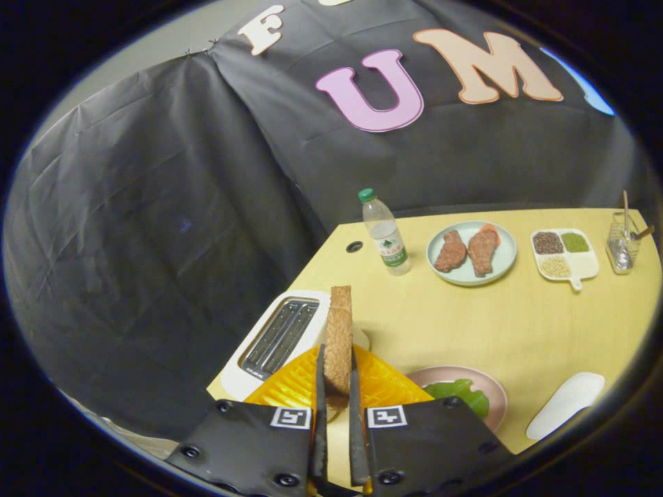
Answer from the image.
the surface at (206, 335) z distance from camera: 0.685 m.
depth of the surface at (426, 159): 0.584 m.
range the surface at (483, 256) to the surface at (426, 159): 0.376 m.
the surface at (396, 309) distance from the surface at (168, 356): 0.793 m.
depth reading for the surface at (483, 256): 0.399 m.
lens-to-surface at (396, 309) distance: 0.435 m.
nearest to cam (the surface at (168, 356)|the surface at (486, 360)): The surface at (486, 360).
